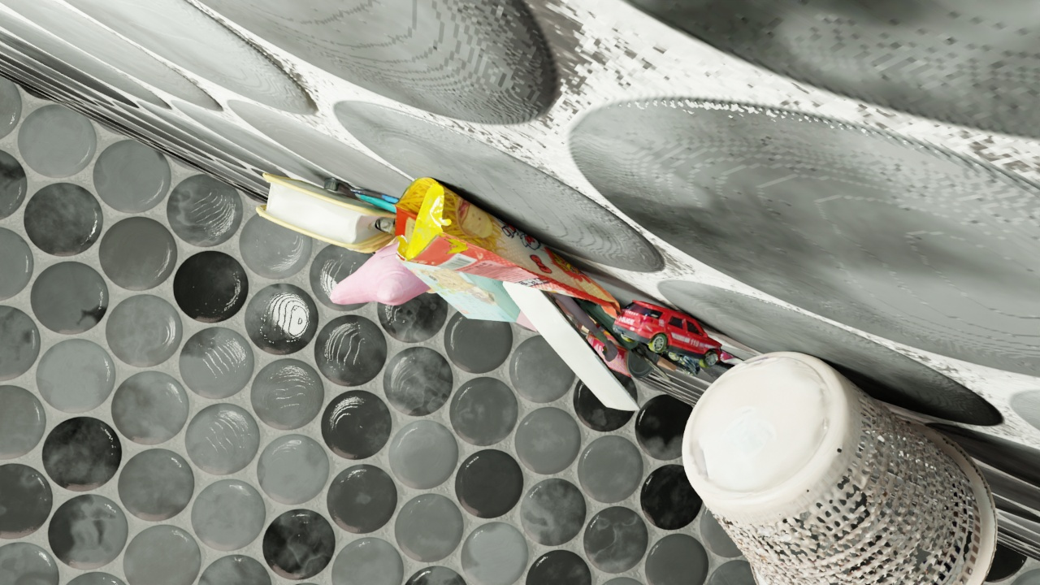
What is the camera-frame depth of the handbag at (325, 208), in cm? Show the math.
Edges: (268, 195), (392, 238)
Real span parallel to the image plane ≈ 17.7 cm
Span in pixels = √((392 - 268)² + (238 - 195)²) = 131 px
Focal length ≈ 750 px
Distance from the camera = focal length · real span / span in pixels = 750 · 17.7 / 131 = 101.3 cm
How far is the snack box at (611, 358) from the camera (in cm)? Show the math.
Edges: (582, 324), (674, 371)
Real span parallel to the image plane ≈ 16.4 cm
Span in pixels = √((674 - 582)² + (371 - 324)²) = 103 px
Distance from the camera = focal length · real span / span in pixels = 750 · 16.4 / 103 = 119.4 cm
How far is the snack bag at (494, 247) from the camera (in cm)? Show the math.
Edges: (403, 192), (616, 316)
Real span parallel to the image plane ≈ 22.6 cm
Span in pixels = √((616 - 403)² + (316 - 192)²) = 246 px
Distance from the camera = focal length · real span / span in pixels = 750 · 22.6 / 246 = 68.9 cm
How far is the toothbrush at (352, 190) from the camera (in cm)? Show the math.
Edges: (324, 181), (396, 203)
Real span parallel to the image plane ≈ 9.2 cm
Span in pixels = √((396 - 324)² + (203 - 181)²) = 75 px
Distance from the camera = focal length · real span / span in pixels = 750 · 9.2 / 75 = 92.0 cm
